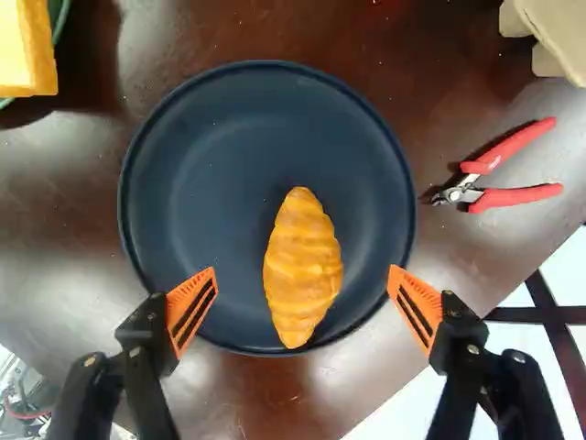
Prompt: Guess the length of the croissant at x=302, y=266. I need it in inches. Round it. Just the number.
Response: 5

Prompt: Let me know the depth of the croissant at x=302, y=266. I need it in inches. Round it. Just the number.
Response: 7

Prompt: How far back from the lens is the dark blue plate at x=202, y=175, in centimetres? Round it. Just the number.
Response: 20

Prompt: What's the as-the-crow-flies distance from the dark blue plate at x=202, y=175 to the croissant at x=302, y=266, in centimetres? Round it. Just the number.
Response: 12

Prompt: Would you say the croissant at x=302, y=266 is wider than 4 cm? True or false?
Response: true

